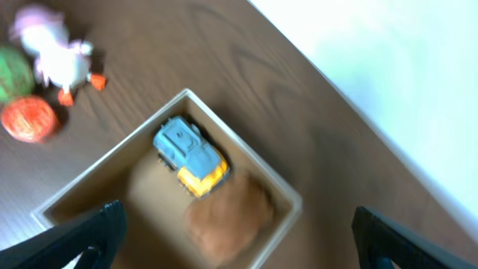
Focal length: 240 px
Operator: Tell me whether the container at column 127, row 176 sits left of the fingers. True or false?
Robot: True
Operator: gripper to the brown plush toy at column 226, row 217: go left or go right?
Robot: Confirmed: left.
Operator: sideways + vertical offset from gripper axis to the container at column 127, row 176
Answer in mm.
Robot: Move the gripper 151 mm left and 120 mm down.
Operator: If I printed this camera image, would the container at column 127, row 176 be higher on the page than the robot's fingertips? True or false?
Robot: True.
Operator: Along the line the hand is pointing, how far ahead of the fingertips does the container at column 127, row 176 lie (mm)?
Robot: It's 203 mm.
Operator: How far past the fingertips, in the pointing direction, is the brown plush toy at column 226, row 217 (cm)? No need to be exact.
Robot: 13 cm more.
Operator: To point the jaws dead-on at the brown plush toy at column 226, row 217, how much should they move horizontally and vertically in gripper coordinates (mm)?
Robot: It's 12 mm left and 125 mm down.
